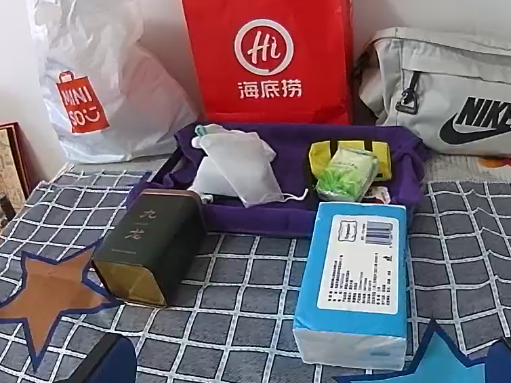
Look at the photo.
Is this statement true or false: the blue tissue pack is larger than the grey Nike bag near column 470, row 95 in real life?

false

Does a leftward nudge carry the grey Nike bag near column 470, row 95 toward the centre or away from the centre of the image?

toward the centre

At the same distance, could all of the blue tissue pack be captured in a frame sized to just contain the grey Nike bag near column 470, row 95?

yes

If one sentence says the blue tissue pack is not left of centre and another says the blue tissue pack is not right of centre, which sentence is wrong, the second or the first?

the second

